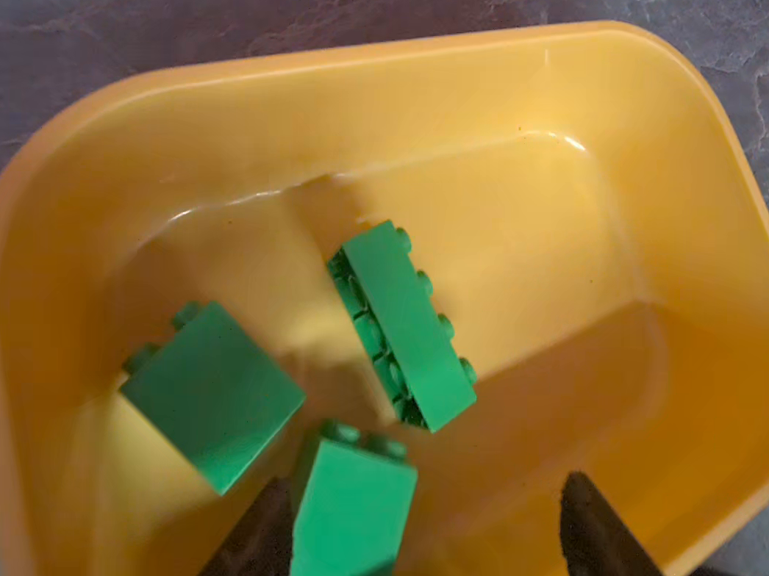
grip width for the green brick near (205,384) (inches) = 1.5
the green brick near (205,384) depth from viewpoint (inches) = 5.3
